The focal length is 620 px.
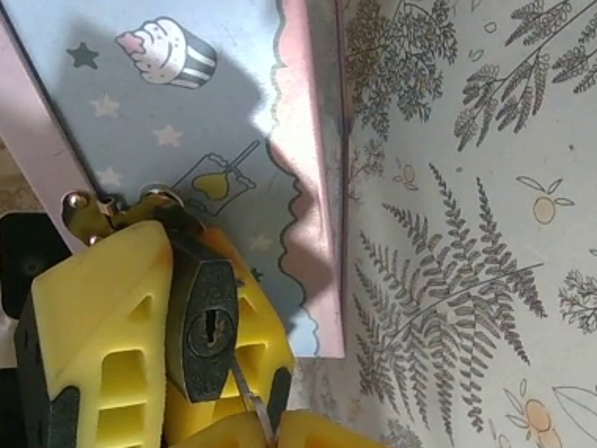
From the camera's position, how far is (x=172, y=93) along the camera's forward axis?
0.414 feet

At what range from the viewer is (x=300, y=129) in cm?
13.3

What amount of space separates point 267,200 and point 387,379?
0.17m

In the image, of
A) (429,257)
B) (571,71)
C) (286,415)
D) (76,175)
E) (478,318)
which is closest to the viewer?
(286,415)

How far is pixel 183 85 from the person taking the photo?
0.408 feet

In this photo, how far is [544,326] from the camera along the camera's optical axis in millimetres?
190

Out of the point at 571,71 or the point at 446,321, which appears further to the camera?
the point at 446,321

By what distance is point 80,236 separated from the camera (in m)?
0.15

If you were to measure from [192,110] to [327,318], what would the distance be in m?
0.08

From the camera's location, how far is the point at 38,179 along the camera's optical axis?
0.14 metres

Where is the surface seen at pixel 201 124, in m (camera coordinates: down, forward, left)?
(-0.021, 0.132, 0.021)

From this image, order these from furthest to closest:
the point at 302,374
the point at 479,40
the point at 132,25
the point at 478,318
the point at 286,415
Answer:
1. the point at 302,374
2. the point at 478,318
3. the point at 479,40
4. the point at 132,25
5. the point at 286,415

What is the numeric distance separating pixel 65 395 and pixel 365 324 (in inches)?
7.95

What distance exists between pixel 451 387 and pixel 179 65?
17.7 centimetres

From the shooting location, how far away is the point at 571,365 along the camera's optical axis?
182 mm

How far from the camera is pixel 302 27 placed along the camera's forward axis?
11.5cm

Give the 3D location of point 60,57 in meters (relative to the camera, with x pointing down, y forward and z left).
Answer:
(-0.033, 0.118, 0.047)

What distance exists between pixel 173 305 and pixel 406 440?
19.4cm

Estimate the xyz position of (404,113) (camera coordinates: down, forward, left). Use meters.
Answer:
(-0.043, 0.245, -0.042)

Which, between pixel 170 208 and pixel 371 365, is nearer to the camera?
pixel 170 208

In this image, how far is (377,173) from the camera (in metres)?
0.27

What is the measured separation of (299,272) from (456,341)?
9.7 cm
